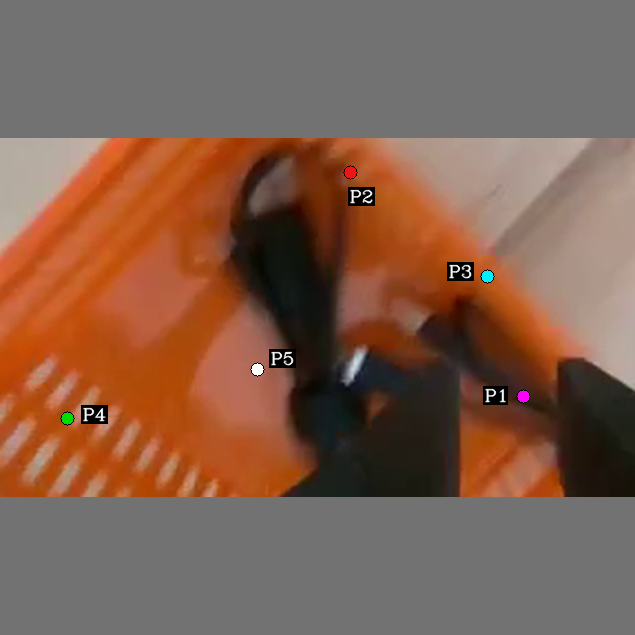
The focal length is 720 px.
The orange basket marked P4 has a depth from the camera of 20.1 cm.
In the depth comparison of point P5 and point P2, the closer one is point P2.
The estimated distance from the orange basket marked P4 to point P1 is 12.1 cm.
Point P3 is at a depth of 15.8 cm.
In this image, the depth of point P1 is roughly 19.7 cm.
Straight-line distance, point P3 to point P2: 5.0 cm.
